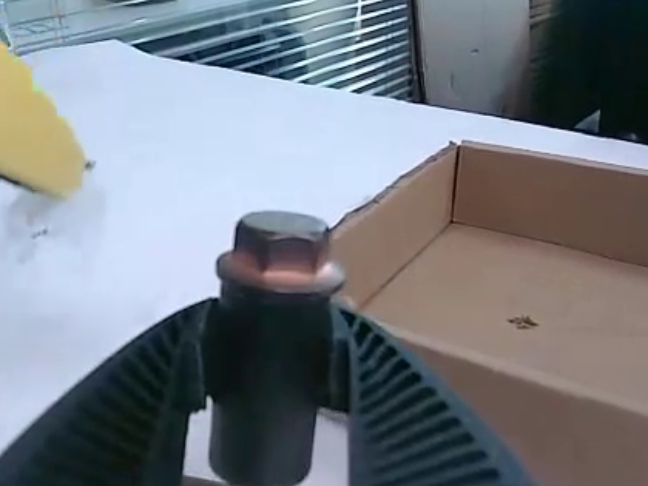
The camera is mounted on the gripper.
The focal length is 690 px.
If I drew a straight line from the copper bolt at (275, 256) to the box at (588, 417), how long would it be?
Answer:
Approx. 10.5 cm
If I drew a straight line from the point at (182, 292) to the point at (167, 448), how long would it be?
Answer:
Approx. 20.8 cm
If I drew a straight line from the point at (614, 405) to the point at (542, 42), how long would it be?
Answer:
Approx. 143.6 cm
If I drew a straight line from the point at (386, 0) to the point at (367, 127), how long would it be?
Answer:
Approx. 83.2 cm
